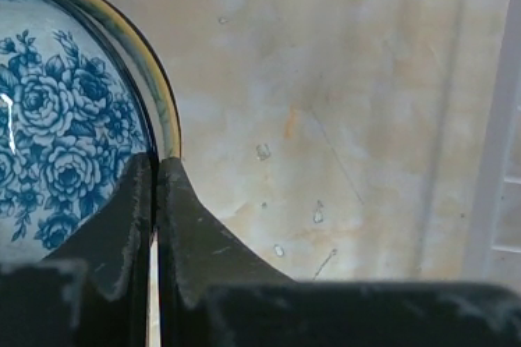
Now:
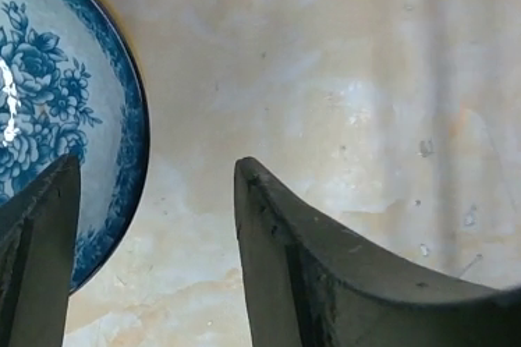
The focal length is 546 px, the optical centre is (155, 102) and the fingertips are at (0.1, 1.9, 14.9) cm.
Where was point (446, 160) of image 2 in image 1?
[285, 162]
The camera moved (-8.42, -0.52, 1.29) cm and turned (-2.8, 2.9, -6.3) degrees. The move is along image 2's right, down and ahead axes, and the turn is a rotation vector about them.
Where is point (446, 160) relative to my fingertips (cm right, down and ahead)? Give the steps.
Match in image 1: (285, 162)
Lens distortion: small
Without the rotation = (285, 162) rotated by (2.8, -2.9, 6.3) degrees = (250, 147)
Shift in x = 250 - 446 = -196 px
Pixels from centre = 250 - 155 = 95 px
Depth = (focal length · move right - pixels from centre · move ahead) / shift = (546 · (-8.42) - 95 · 1.29) / (-196) = (-4597.32 - 122.55) / (-196) = -4719.87 / (-196) = 24.1 cm
Right of the camera ≈ 13.0 cm
Down from the camera ≈ 2.6 cm
Offset = (right, down, depth) - fingertips = (13.0, 2.6, 24.1) - (0.1, 1.9, 14.9) = (12.9, 0.7, 9.2) cm
Between the fingers? no
